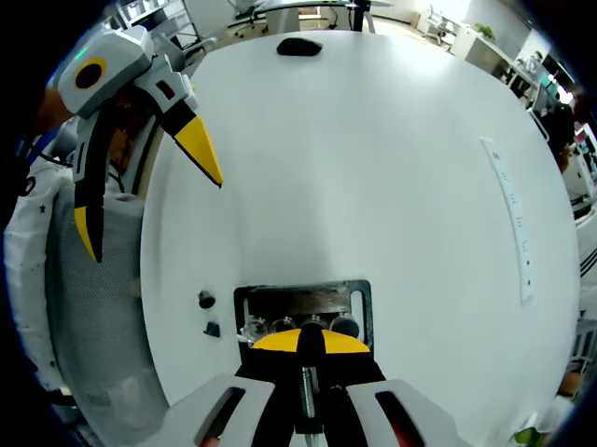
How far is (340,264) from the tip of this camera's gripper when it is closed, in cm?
8.5

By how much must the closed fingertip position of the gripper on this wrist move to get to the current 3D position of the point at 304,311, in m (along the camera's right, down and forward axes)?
(-0.007, -0.006, 0.020)

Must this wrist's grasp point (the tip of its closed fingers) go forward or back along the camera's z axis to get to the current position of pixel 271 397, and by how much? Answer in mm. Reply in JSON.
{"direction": "back", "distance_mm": 78}

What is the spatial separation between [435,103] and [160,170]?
482mm

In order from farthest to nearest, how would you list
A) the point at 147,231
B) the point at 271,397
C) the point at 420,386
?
1. the point at 147,231
2. the point at 420,386
3. the point at 271,397

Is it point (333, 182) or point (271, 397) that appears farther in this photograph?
point (333, 182)

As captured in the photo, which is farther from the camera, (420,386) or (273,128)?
(273,128)

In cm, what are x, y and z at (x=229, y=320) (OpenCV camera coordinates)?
(-8.4, 8.8, 18.9)

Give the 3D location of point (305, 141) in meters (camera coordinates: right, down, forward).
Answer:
(-0.003, -0.123, 0.228)

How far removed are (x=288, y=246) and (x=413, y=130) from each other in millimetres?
240

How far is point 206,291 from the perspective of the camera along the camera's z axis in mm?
194

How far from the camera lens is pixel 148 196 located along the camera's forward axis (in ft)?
0.75

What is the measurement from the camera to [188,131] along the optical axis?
9.4 centimetres

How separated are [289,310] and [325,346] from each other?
0.215 feet

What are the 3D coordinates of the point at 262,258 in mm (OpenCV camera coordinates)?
(-47, 20, 201)

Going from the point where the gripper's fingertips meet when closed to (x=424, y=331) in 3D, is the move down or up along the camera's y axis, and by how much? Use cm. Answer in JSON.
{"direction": "down", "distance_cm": 4.2}

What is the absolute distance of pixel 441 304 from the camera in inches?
7.14

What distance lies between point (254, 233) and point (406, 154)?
213 mm

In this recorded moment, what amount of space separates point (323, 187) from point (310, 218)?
39 millimetres

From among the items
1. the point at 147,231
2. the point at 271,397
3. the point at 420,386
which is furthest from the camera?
the point at 147,231

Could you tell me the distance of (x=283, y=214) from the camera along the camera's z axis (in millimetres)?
209

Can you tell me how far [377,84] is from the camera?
0.823 feet

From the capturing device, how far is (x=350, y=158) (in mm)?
220

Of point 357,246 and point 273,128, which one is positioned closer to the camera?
point 357,246

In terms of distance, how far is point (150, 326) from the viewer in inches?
7.49

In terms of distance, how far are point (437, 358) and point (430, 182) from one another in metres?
0.22

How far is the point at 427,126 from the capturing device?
0.23 meters
